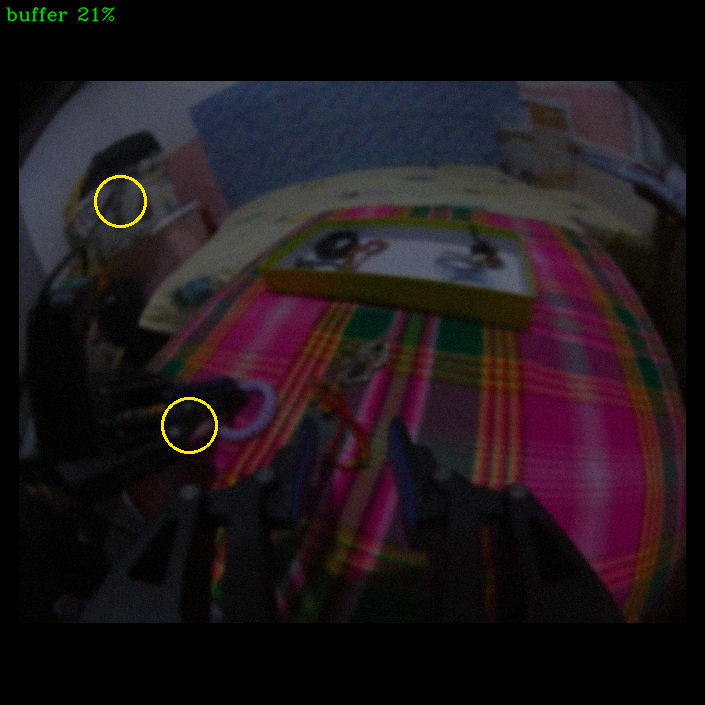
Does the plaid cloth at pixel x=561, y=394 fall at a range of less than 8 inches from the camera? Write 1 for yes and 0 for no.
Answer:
1
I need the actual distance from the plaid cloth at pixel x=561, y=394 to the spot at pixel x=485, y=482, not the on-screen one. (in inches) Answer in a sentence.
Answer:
Going straight from the plaid cloth at pixel x=561, y=394 to the spot at pixel x=485, y=482 covers 3.4 inches.
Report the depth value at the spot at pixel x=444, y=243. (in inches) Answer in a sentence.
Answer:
Measured from the camera, the spot at pixel x=444, y=243 is 11.4 inches away.
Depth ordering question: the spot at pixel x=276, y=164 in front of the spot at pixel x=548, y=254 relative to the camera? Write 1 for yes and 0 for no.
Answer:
0
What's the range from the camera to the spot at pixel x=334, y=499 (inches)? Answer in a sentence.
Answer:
The camera sees the spot at pixel x=334, y=499 at a depth of 4.9 inches.
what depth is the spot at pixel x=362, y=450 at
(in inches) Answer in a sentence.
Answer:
The camera is separated from the spot at pixel x=362, y=450 by 5.5 inches.
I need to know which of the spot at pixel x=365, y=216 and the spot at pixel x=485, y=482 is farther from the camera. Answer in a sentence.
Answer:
As for the spot at pixel x=365, y=216 and the spot at pixel x=485, y=482, the farther away is the spot at pixel x=365, y=216.
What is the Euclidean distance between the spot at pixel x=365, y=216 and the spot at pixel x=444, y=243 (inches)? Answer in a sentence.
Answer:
The spot at pixel x=365, y=216 and the spot at pixel x=444, y=243 are 7.5 inches apart.
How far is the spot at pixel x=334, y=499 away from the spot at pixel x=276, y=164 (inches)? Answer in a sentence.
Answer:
The actual distance between the spot at pixel x=334, y=499 and the spot at pixel x=276, y=164 is close to 63.0 inches.
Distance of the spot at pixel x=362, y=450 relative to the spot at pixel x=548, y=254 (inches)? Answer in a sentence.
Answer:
The direct distance between the spot at pixel x=548, y=254 and the spot at pixel x=362, y=450 works out to 13.4 inches.
